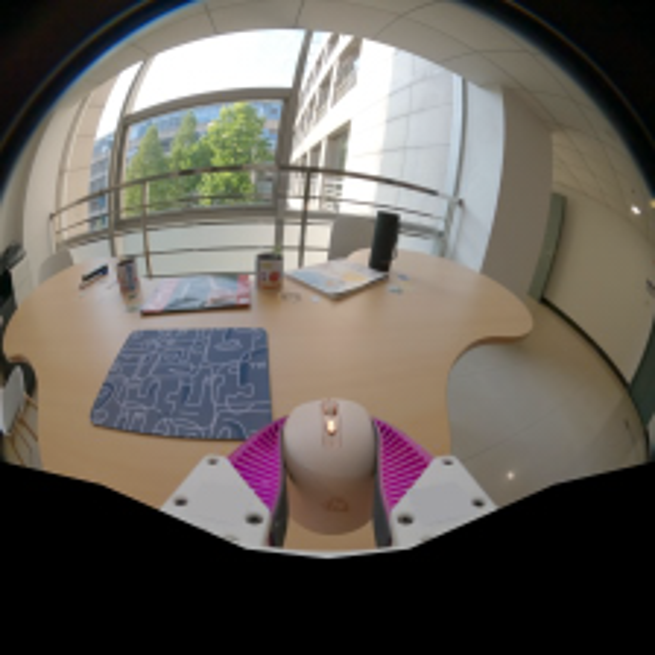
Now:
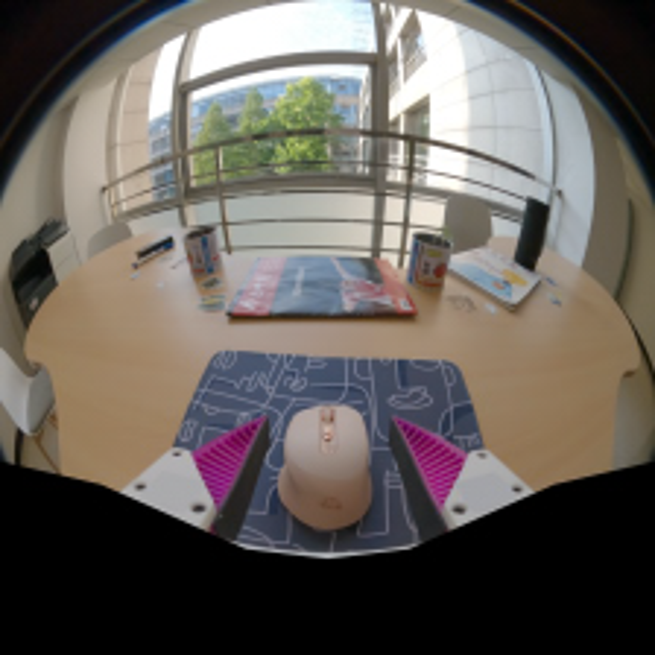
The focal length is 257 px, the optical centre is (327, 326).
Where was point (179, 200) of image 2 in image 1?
[110, 231]
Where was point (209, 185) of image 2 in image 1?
[135, 218]
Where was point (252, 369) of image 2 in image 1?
[150, 337]
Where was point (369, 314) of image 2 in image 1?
[219, 306]
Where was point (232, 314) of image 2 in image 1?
[143, 312]
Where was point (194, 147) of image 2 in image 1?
[125, 182]
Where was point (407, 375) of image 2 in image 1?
[230, 335]
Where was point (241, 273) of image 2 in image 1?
[151, 288]
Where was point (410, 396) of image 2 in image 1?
[228, 344]
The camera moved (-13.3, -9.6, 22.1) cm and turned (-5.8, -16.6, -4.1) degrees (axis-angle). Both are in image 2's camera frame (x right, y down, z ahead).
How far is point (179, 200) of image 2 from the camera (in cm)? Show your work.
Same point in image 1: (110, 231)
Lens distortion: too large to triangulate
Depth by eye ≈ 161.4 cm
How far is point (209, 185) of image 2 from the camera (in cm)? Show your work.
Same point in image 1: (135, 218)
Lens distortion: too large to triangulate
Depth by eye ≈ 159.8 cm
